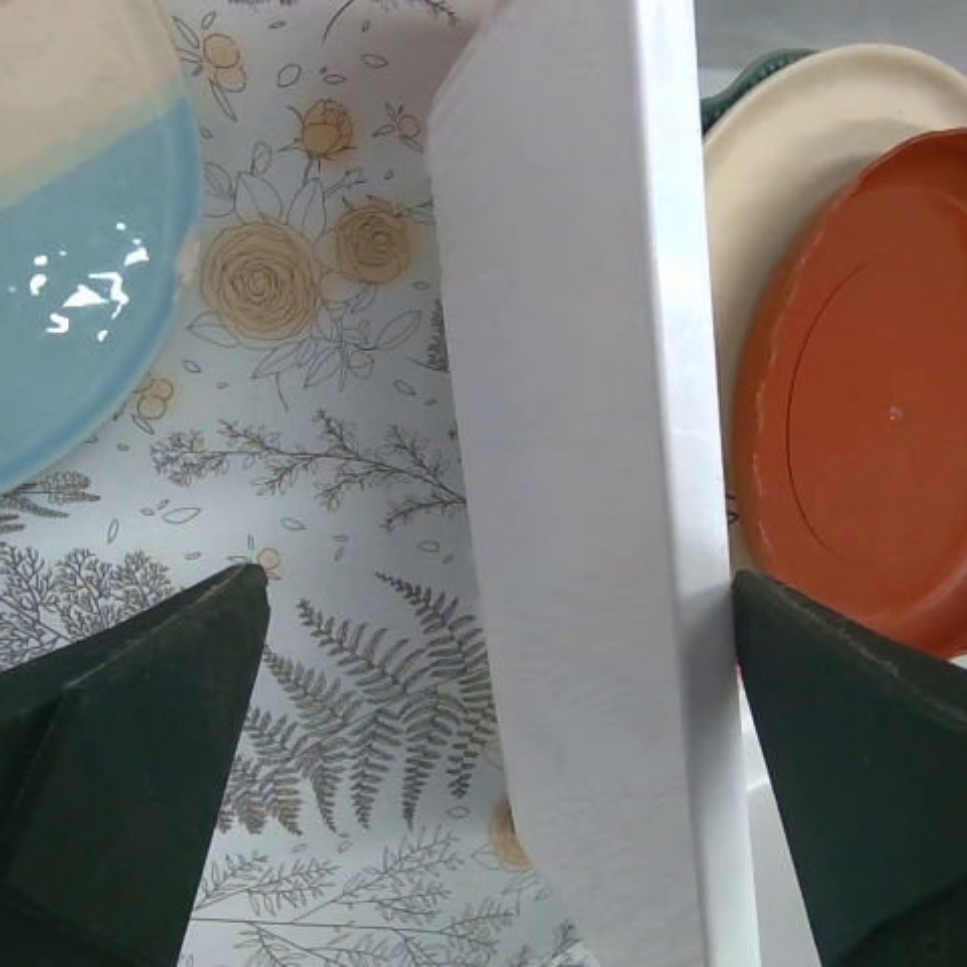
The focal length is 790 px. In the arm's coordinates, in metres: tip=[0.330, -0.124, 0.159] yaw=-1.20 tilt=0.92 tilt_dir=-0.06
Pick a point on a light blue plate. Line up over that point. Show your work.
Light blue plate: at (25, 301)
Going straight down, the gripper lands at: (308, 516)
Error right in the picture ≈ -0.083 m
Error up in the picture ≈ 0.067 m
Picture right, in the arm's axes = (cos(yaw), sin(yaw)) = (cos(-1.20), sin(-1.20)) = (0.362, -0.932)
Picture up, in the arm's axes = (-sin(yaw), cos(yaw)) = (0.932, 0.362)
Move = error right * picture right + error up * picture up = -0.083 * (0.362, -0.932) + 0.067 * (0.932, 0.362) = (0.032, 0.102) m
Goal = tip + move = (0.330, -0.124) + (0.032, 0.102) = (0.362, -0.022) m
Length of the move = sqrt(0.032^2 + 0.102^2) = 0.107 m
Lined up already (within 0.02 m)? 0.107 >= 0.02, so no
